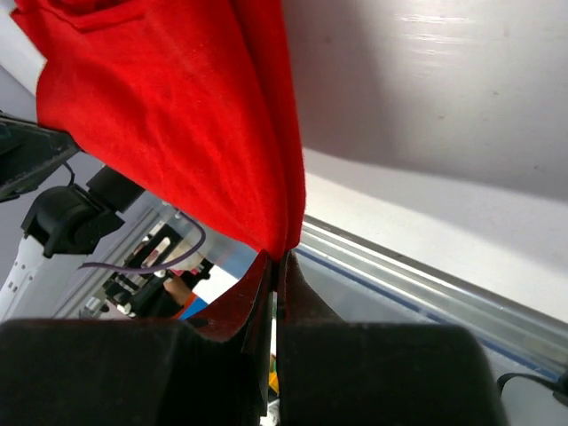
Tell me the distance from the viewpoint to the spot at (548, 170).
=> The camera is 10.2cm from the spot at (548, 170).
Tell me the distance from the viewpoint to the spot at (435, 146).
=> The camera is 12.3cm from the spot at (435, 146).
Tell me the distance from the viewpoint to the spot at (148, 250).
=> The camera is 93.8cm from the spot at (148, 250).
Tell me the distance from the viewpoint to the spot at (409, 222).
=> The camera is 17.5cm from the spot at (409, 222).
Tell me the distance from the viewpoint to the spot at (410, 395).
=> The camera is 2.9cm from the spot at (410, 395).
Tell me the distance from the viewpoint to the spot at (327, 146).
=> The camera is 16.6cm from the spot at (327, 146).
